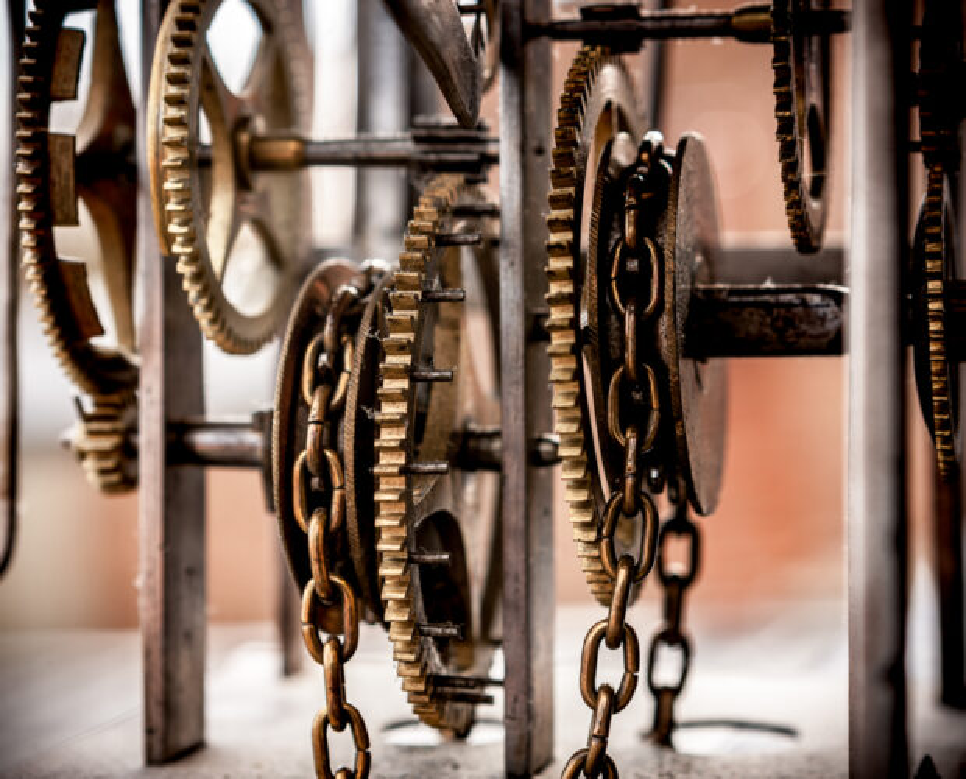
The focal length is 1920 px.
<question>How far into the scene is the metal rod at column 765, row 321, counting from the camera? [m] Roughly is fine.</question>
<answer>Approximately 0.35 meters.</answer>
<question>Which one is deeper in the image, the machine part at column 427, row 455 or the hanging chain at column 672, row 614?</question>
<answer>That's the hanging chain.</answer>
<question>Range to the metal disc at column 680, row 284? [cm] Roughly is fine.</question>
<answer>It's roughly 33 centimeters from the lens.</answer>
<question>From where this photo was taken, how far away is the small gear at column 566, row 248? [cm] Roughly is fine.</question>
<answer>32 centimeters or so.</answer>
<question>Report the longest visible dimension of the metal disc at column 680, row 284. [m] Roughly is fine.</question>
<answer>That's around 0.07 meters.</answer>
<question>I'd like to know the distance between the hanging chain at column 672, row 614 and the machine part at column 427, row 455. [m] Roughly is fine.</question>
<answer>0.08 meters</answer>
